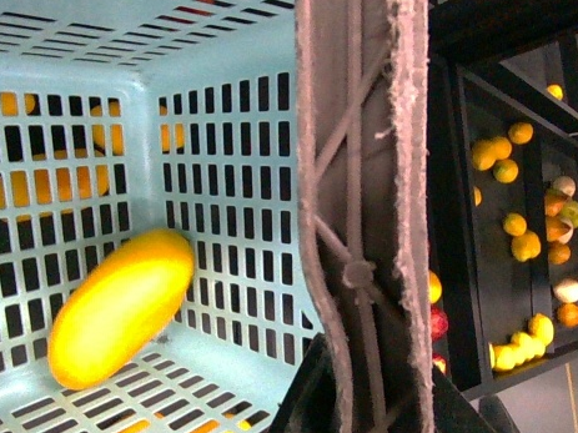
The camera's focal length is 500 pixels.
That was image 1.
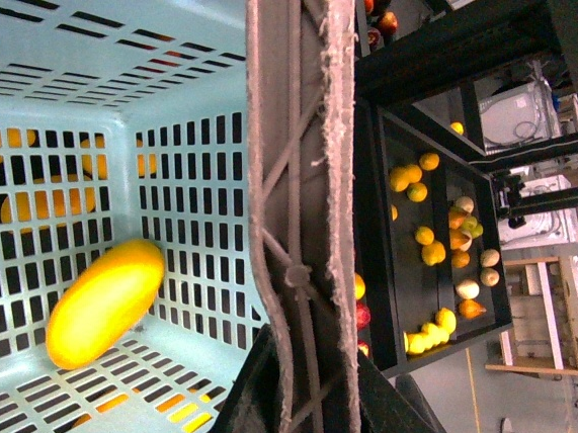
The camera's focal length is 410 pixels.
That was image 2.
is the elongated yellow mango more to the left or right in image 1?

Left.

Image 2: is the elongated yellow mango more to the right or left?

Left.

